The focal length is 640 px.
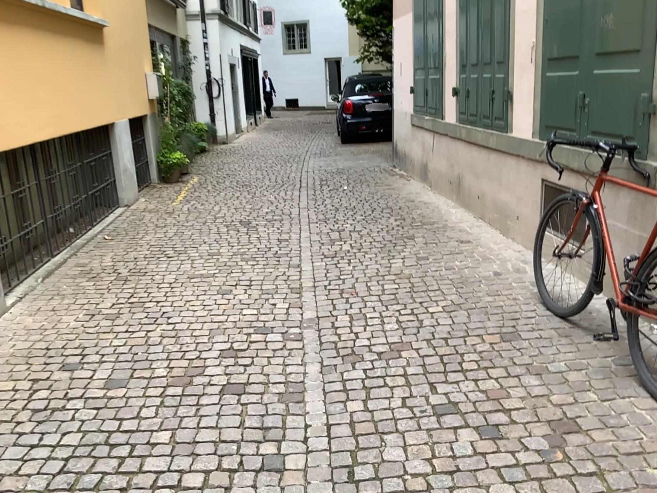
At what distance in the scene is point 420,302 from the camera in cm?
419

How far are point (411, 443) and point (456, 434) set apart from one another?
0.65 feet

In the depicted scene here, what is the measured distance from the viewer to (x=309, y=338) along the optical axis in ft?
12.2

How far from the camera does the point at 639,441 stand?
8.39 ft

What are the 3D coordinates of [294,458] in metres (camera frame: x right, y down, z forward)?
(-0.14, 0.86, 2.56)

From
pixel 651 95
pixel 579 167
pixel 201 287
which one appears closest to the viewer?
pixel 651 95

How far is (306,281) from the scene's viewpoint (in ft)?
15.5

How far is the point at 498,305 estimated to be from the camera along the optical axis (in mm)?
4059

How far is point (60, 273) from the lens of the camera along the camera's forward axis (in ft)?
16.2

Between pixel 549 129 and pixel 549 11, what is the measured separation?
0.78 meters

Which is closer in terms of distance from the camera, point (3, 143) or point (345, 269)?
point (3, 143)

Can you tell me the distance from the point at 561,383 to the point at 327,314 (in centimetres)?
153

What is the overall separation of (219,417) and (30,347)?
56.9 inches

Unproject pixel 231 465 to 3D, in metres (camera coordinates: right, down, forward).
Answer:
(-0.38, 0.86, 2.50)

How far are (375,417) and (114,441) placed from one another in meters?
1.13

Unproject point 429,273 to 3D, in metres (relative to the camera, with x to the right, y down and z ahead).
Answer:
(0.76, 0.20, 4.80)

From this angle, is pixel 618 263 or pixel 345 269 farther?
pixel 345 269

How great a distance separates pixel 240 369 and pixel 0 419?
1144mm

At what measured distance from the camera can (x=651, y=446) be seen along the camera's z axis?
2.47 meters

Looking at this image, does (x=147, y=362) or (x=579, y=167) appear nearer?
(x=147, y=362)

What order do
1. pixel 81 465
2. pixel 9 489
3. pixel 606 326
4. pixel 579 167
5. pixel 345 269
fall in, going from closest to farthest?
pixel 9 489 → pixel 81 465 → pixel 606 326 → pixel 579 167 → pixel 345 269

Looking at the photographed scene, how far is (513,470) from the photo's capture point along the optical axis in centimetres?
239

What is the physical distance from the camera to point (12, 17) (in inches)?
173
